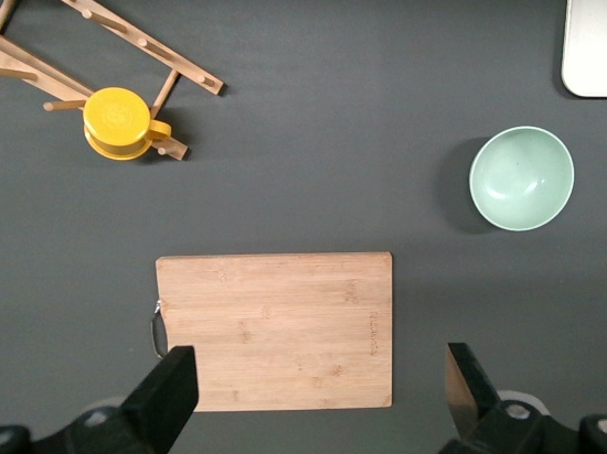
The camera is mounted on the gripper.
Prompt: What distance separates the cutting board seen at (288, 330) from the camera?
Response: 24.2 inches

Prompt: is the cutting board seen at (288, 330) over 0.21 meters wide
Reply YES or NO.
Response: YES

